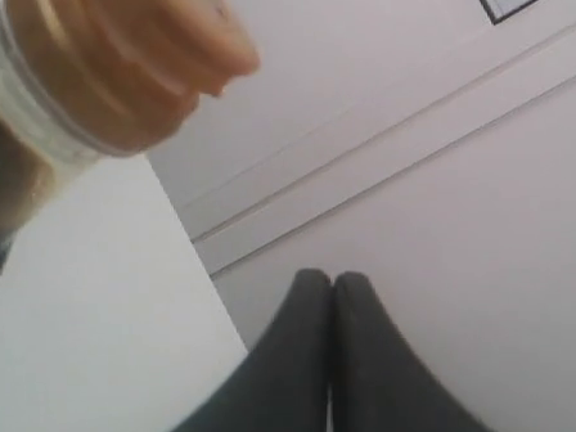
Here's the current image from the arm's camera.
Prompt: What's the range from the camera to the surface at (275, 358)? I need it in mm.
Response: 87 mm

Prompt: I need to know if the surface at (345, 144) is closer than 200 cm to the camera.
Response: yes

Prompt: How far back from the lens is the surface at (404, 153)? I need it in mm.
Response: 954 mm

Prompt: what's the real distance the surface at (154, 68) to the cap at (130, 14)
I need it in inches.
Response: 0.4 in

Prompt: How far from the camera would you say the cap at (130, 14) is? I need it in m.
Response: 0.108 m

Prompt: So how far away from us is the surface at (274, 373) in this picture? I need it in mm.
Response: 84 mm

